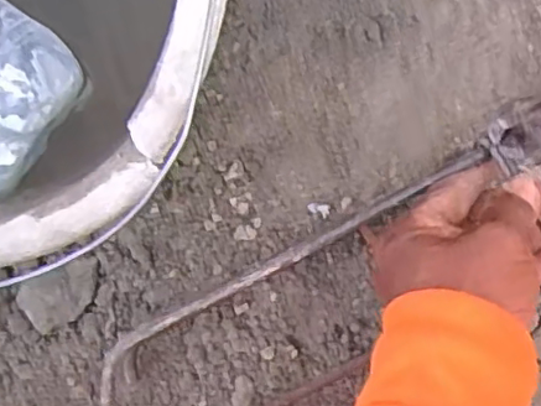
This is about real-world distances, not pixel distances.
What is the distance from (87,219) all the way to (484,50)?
30.5 centimetres

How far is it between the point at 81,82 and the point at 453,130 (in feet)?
0.803

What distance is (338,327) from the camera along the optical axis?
0.463 metres

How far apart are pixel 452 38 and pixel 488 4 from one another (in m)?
0.031

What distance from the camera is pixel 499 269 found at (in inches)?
12.91

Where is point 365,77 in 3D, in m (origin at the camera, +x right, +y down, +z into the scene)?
(0.060, -0.079, 0.489)

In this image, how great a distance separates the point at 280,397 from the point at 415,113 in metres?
0.201

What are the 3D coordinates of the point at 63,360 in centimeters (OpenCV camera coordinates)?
(-13.5, 10.3, 46.9)

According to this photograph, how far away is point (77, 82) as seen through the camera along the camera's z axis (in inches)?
13.67

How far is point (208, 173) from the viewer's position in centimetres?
48.0

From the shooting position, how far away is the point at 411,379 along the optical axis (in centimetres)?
30.5

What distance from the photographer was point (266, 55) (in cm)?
49.0

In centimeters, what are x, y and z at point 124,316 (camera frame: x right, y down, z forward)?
(-9.5, 7.4, 47.3)

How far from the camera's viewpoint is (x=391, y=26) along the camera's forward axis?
0.493 metres

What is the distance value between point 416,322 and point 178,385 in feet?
0.654

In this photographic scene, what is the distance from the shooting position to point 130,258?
1.567 ft

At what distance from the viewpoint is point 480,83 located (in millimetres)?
487

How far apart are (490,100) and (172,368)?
0.265 metres
